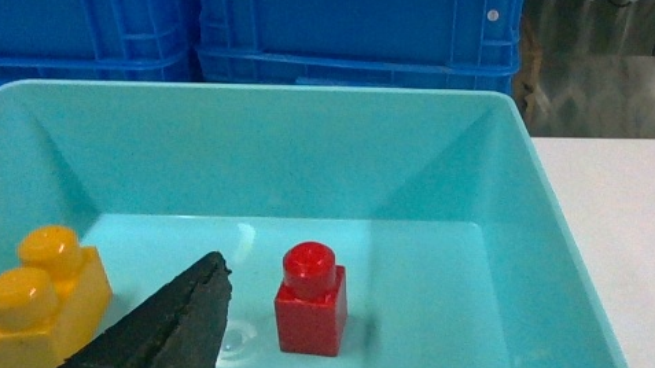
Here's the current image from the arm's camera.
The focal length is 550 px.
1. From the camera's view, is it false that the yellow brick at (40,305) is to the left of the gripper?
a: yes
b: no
b
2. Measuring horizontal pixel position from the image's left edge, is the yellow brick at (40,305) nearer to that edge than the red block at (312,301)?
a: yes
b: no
a
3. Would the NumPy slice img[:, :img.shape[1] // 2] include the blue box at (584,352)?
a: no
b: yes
a
